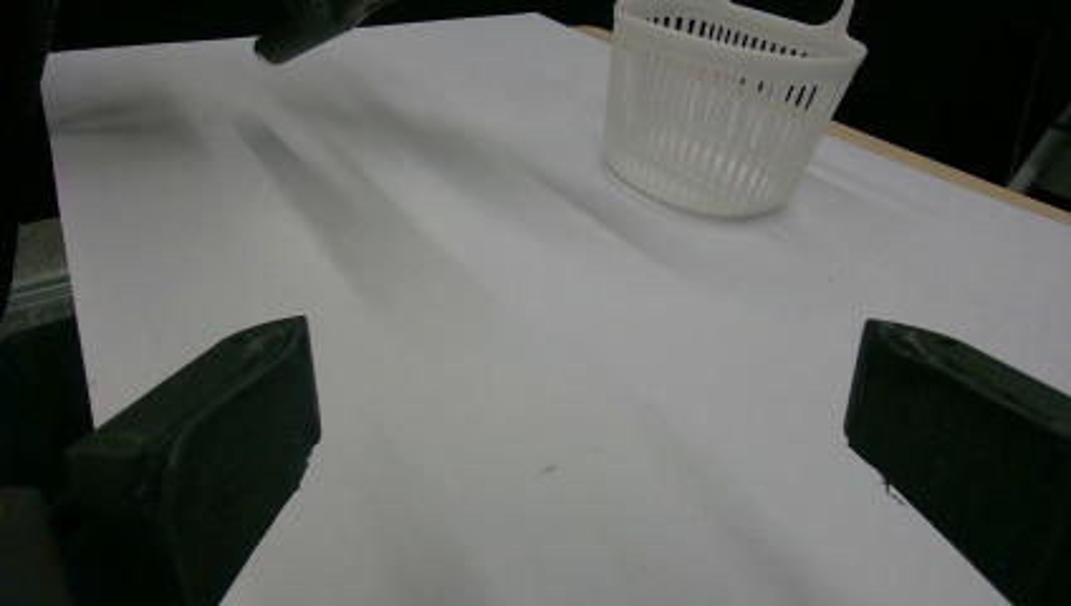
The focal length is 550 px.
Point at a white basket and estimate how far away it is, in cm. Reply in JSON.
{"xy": [731, 77], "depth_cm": 27.6}
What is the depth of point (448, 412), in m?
0.204
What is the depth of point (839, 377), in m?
0.233
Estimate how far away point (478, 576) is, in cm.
15.9
